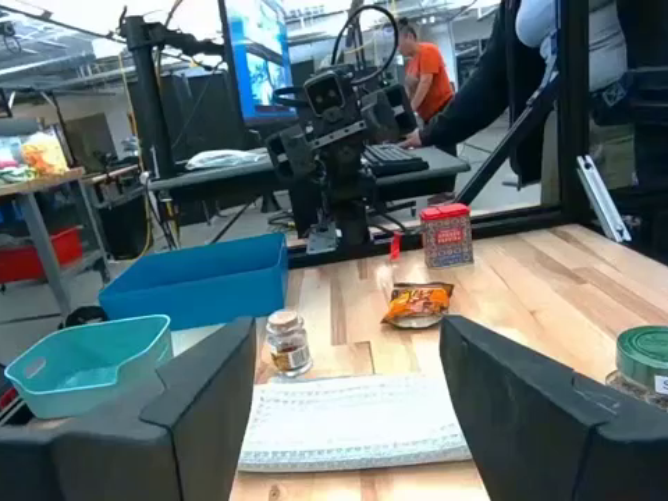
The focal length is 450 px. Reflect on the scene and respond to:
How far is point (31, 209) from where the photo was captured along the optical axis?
2691 mm

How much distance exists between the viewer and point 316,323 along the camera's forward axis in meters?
0.56

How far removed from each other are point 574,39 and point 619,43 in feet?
0.51

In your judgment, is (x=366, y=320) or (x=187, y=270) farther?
(x=187, y=270)

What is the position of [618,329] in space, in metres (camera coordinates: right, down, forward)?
(0.272, 0.076, 0.444)

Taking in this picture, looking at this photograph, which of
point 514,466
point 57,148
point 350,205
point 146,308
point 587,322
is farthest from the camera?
point 57,148

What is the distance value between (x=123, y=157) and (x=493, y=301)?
16.909 feet

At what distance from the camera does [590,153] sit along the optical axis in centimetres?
72.9

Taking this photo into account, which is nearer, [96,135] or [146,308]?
[146,308]

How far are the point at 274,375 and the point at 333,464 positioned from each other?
158 millimetres

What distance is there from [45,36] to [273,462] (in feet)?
17.74

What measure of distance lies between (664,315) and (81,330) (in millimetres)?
619

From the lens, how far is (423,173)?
1.08m

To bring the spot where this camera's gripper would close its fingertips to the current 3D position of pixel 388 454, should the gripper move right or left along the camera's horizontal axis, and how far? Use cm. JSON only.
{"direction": "right", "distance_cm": 3.4}

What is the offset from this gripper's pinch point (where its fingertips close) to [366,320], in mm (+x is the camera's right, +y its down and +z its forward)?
(35, 65, 437)

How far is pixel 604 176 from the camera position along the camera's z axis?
810 millimetres

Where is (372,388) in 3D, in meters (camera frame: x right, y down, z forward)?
(0.031, 0.114, 0.371)

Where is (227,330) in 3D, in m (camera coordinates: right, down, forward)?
(-0.023, 0.017, 0.094)

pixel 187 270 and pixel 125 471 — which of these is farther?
pixel 187 270

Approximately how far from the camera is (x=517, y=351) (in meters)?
0.09

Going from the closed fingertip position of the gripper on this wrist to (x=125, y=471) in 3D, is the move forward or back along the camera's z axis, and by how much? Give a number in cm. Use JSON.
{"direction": "back", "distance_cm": 6.4}

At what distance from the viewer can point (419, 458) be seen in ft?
1.02

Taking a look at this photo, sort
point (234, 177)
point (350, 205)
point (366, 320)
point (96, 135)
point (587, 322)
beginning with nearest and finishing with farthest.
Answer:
point (587, 322), point (366, 320), point (350, 205), point (234, 177), point (96, 135)

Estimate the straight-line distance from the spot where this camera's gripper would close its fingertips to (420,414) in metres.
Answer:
0.26

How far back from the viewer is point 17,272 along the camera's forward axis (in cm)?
290.7

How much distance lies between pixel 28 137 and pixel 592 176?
346.3 centimetres

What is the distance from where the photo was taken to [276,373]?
18.26 inches
